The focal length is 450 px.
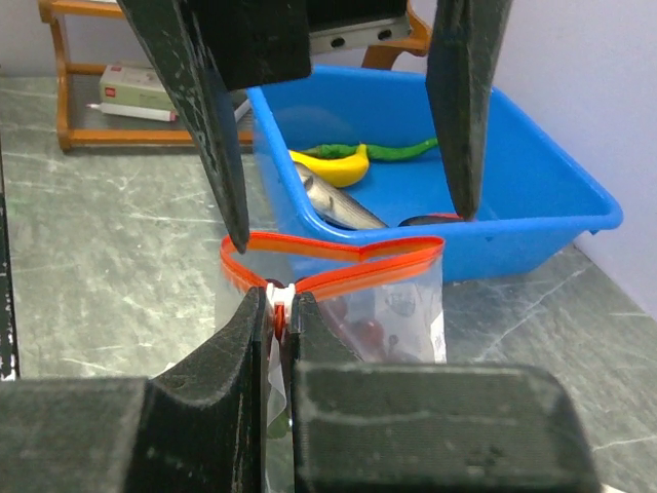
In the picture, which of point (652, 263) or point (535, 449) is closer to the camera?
point (535, 449)

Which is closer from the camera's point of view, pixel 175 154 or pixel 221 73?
pixel 221 73

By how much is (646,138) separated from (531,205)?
157mm

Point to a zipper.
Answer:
(342, 250)

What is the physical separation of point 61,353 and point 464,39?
15.02 inches

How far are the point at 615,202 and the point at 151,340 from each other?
0.52 m

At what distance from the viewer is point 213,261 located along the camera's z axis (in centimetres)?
47.2

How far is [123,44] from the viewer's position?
61.7cm

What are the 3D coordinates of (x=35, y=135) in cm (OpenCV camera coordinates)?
(-36.7, -13.9, 53.2)

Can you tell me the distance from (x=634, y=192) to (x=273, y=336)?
0.65 meters

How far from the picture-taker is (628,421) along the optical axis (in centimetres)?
47.8

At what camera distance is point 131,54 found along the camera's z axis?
0.63 m

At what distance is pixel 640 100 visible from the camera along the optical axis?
1.900 ft

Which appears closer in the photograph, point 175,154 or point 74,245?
point 74,245

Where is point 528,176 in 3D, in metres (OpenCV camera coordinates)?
(0.268, -0.095, 0.615)

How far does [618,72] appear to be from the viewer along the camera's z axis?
592mm

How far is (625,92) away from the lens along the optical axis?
59.1 centimetres

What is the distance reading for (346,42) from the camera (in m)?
0.19
